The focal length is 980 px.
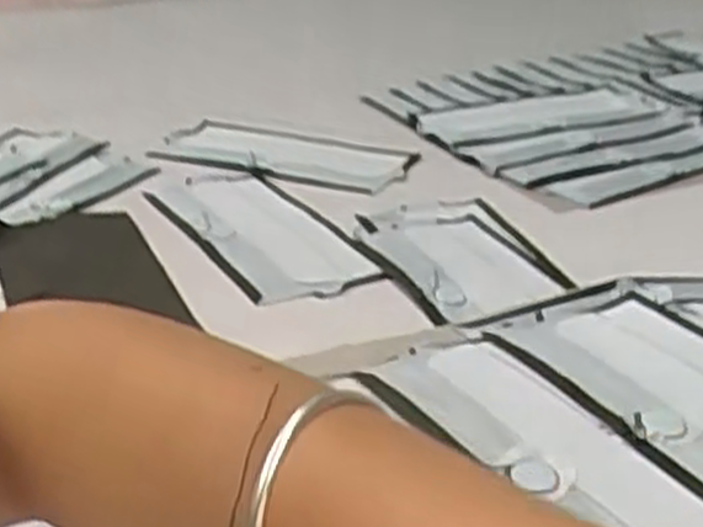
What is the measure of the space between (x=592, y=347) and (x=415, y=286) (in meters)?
0.16

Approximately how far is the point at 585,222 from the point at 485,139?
166mm

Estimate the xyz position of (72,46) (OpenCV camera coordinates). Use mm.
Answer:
(-369, -287, 1292)

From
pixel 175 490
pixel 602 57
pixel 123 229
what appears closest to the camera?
pixel 175 490

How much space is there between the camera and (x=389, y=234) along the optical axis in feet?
2.40

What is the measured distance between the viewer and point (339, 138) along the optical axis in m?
0.90

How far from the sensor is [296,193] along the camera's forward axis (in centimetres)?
80.0

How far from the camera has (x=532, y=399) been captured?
1.613ft

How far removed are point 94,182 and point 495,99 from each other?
41.1cm

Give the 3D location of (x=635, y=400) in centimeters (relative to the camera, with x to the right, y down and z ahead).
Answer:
(13.5, 6.5, 46.9)

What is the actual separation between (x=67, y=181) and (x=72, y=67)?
55.1 cm

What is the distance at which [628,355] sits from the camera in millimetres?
505

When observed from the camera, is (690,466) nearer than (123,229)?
Yes

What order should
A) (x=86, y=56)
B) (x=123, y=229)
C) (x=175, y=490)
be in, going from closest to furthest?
(x=175, y=490) < (x=123, y=229) < (x=86, y=56)

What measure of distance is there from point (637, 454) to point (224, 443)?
0.797ft

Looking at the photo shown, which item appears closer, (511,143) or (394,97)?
(511,143)

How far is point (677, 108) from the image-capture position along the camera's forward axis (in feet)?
3.14

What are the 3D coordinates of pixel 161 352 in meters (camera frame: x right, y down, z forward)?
(-0.059, 0.028, 0.304)

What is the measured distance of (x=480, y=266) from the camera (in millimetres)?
669

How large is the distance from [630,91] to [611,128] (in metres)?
0.12

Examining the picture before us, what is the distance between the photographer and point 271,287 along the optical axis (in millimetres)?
664

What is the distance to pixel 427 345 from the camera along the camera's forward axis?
21.36 inches
